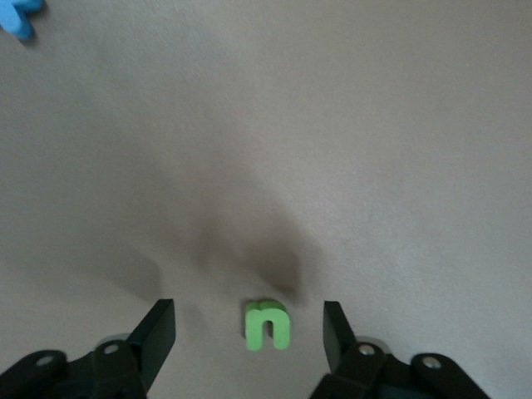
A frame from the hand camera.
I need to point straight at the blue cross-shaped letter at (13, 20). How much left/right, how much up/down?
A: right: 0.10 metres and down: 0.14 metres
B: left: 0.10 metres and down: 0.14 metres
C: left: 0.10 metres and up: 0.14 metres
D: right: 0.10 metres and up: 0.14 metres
C

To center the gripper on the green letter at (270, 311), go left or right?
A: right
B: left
A

